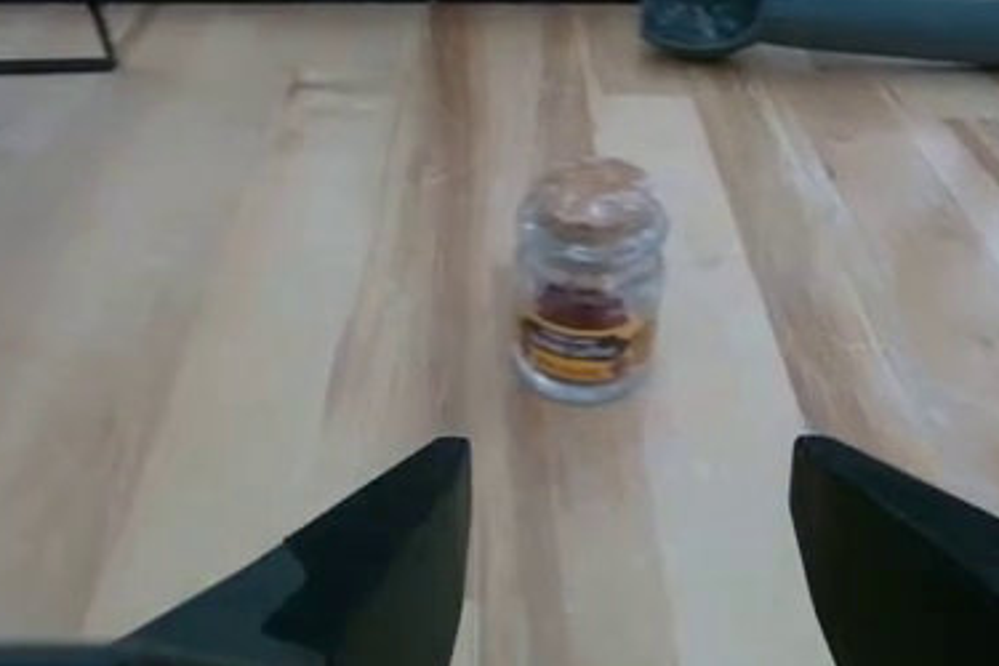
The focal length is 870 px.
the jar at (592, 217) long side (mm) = 67
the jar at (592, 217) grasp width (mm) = 39
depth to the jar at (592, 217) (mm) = 215
